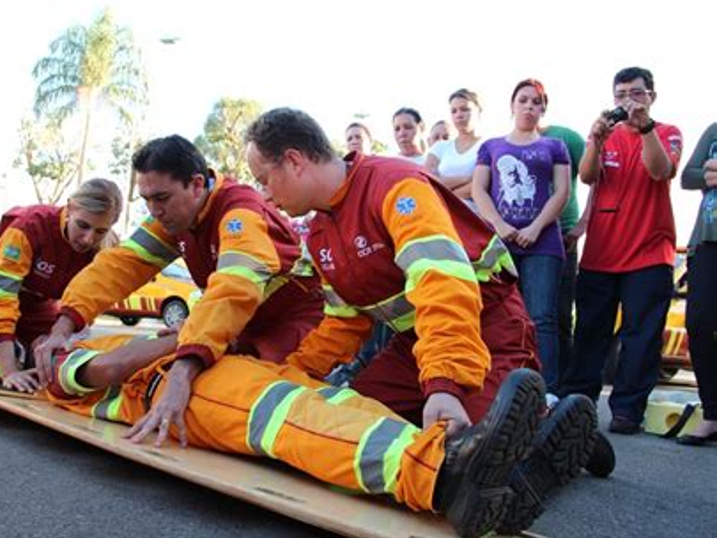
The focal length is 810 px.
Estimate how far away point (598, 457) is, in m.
2.816
